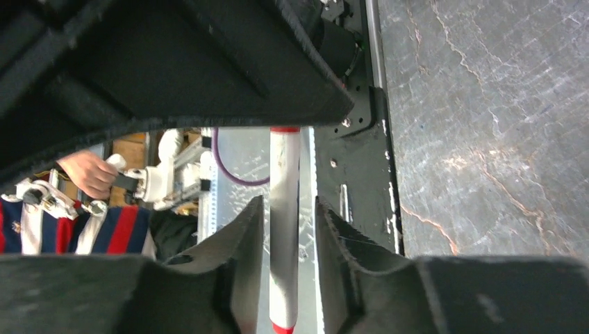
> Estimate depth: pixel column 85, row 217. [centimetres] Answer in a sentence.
From the viewpoint of this photo, pixel column 85, row 217 is 92.2 cm away.
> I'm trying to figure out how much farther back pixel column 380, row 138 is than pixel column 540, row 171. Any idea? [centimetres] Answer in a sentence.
Along the optical axis, pixel column 380, row 138 is offset behind pixel column 540, row 171 by 11.7 cm.
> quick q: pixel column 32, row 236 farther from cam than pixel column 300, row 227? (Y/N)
Y
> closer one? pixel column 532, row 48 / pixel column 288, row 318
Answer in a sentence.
Of pixel column 288, row 318 and pixel column 532, row 48, the one nearer the lens is pixel column 288, row 318.
